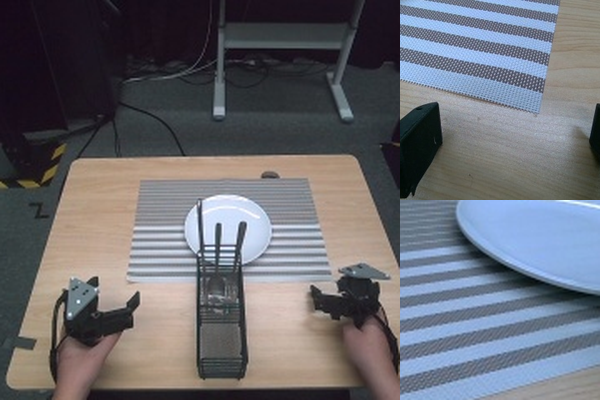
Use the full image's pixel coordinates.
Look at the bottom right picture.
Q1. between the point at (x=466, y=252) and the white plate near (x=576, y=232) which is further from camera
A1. That would be the white plate near (x=576, y=232).

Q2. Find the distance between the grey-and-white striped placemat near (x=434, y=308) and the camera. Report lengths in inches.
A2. 10 in or so.

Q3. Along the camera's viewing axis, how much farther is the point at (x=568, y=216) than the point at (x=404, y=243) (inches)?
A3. Around 4 in deeper.

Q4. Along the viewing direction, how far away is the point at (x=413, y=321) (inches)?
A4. 9 in from the camera.

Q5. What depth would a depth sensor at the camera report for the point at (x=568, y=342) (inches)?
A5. About 10 in from the camera.

